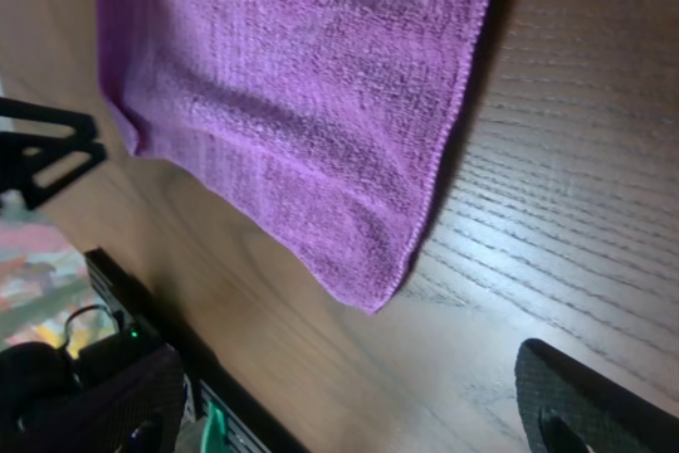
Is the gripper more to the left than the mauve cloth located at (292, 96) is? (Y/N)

N.

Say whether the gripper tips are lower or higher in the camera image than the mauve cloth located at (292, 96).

In the camera image, the gripper tips appear lower than the mauve cloth located at (292, 96).

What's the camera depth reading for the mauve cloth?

Somewhere near 0.221 metres.

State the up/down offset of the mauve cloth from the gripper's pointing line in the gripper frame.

Nudge it 0.043 metres up.

